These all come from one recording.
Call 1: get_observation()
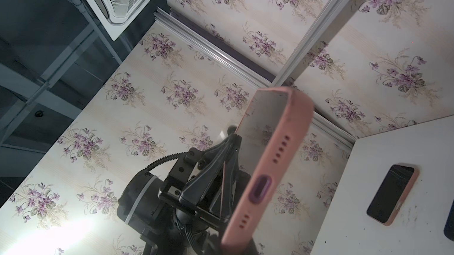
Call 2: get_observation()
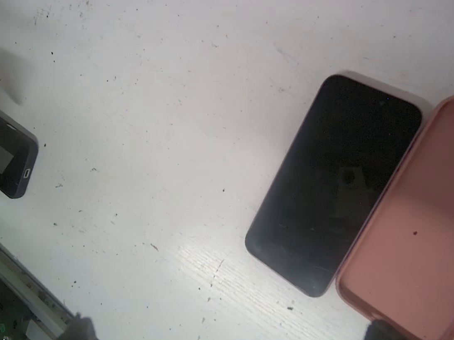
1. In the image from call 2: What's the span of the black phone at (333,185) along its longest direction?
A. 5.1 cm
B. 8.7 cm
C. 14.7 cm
C.
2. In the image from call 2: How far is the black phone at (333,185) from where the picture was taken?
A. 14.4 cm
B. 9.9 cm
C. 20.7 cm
C.
